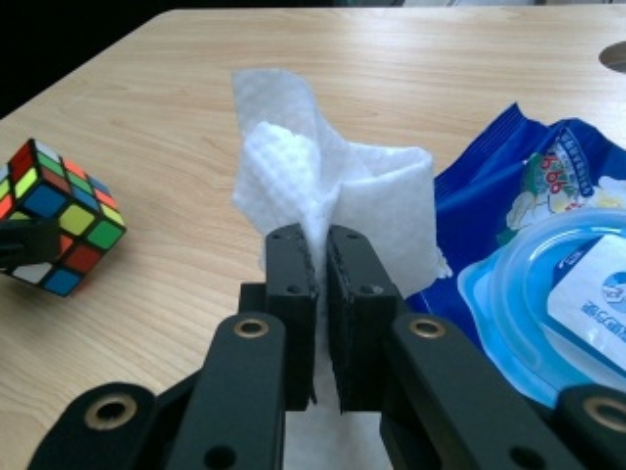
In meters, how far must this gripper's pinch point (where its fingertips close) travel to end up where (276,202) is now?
0.019

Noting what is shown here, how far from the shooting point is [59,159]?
0.239 m

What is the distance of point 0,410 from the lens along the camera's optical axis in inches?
7.93

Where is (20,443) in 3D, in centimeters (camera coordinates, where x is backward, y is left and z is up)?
(-18.8, 13.7, -9.8)

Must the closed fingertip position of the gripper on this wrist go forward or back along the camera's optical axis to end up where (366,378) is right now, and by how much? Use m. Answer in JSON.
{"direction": "back", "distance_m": 0.035}

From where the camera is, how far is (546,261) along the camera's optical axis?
18.2 centimetres

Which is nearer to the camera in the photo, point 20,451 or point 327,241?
point 327,241

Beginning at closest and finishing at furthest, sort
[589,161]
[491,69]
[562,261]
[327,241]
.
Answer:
[327,241], [562,261], [589,161], [491,69]

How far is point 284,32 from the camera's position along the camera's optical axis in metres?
0.450

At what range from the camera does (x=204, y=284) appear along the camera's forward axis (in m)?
0.235

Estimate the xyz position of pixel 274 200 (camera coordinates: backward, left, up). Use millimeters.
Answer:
(-120, 11, 10)

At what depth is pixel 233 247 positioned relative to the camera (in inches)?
9.86

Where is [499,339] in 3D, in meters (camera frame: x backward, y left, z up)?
(-0.174, -0.073, -0.041)

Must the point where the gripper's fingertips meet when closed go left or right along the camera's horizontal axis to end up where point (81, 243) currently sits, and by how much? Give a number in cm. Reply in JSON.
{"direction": "left", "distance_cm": 13.2}

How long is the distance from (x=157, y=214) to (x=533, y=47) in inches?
12.17

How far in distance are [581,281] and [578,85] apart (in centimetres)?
19.5

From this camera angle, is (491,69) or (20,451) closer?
(20,451)

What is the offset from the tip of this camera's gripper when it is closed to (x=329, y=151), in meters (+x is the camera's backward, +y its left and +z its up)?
(-0.013, -0.005, 0.031)

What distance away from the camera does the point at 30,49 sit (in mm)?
926

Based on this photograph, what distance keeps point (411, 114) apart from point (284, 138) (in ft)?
0.678

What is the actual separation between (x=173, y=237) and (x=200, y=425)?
230 millimetres

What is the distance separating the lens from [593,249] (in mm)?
165

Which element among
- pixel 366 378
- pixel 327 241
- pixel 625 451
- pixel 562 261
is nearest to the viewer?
pixel 625 451

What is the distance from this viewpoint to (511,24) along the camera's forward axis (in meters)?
0.371

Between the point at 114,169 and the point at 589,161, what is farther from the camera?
the point at 114,169

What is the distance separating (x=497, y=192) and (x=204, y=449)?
17.2 cm

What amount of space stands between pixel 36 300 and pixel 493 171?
0.876 feet
